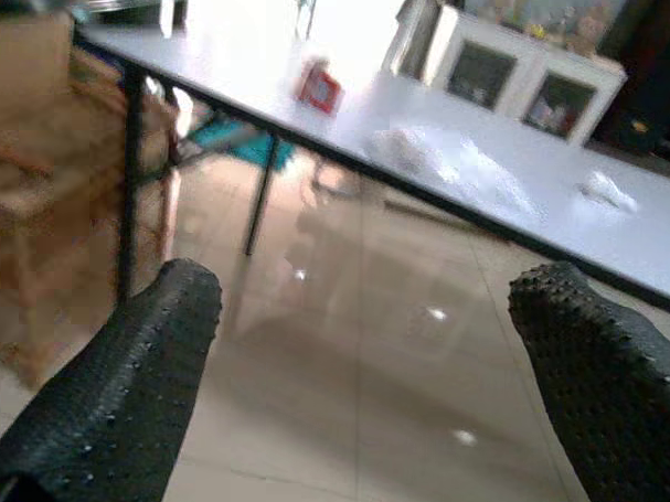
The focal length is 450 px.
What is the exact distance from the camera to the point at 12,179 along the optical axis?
0.693m

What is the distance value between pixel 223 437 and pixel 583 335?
904 mm

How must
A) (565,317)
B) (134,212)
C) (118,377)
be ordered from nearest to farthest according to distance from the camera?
(118,377)
(565,317)
(134,212)

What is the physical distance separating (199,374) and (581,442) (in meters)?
0.071

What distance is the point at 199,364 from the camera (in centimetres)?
8.7

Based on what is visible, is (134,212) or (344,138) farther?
(134,212)

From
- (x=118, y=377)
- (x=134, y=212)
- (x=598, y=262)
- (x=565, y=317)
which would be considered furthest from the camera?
(x=134, y=212)

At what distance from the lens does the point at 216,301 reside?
0.102 meters

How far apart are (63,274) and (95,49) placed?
437mm

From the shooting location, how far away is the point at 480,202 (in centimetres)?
51.3

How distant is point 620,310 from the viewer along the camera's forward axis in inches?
2.99

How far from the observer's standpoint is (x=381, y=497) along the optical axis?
86.4cm

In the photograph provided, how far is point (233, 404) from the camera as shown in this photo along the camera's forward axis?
932mm

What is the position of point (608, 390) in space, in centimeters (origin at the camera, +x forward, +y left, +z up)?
(7.1, -4.4, -2.2)

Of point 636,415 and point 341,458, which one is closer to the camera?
point 636,415

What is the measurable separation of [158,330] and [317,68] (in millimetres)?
572

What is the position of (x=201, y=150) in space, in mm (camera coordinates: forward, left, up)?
(848, 254, 191)

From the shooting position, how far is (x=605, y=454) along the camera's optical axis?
0.234 ft

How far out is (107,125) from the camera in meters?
0.887

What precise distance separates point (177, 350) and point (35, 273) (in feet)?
2.656

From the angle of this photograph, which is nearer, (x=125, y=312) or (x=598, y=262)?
(x=125, y=312)

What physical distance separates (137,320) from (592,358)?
0.245 feet

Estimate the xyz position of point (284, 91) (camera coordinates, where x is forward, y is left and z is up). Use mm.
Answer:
(629, 72, 226)
